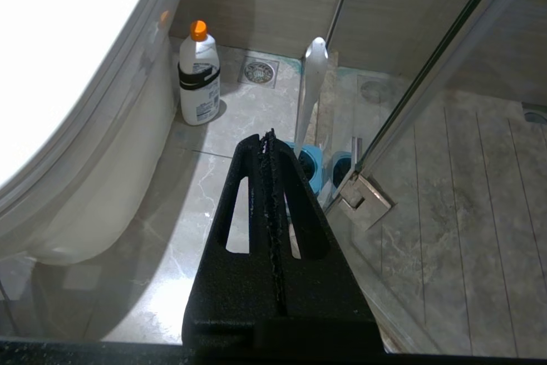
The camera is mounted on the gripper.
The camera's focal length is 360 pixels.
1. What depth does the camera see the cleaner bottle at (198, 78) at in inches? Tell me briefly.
Seen from the camera, the cleaner bottle at (198, 78) lies at a depth of 28.1 in.
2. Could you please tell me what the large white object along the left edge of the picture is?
It looks like a toilet.
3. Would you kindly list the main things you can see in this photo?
I can see a white toilet, a bottle with an orange cap, a floor drain, a glass panel with a metal hinge, some blue items on a tiled floor, and a black gripper.
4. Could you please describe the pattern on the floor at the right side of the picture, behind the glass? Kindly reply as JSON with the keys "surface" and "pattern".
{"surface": "grey floor", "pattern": "parallel lines or grooves"}
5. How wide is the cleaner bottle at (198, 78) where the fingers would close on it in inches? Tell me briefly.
The physical width of the cleaner bottle at (198, 78) comes out to 3.3 in.
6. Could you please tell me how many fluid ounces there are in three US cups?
There are 24 US fluid ounces in three US cups.
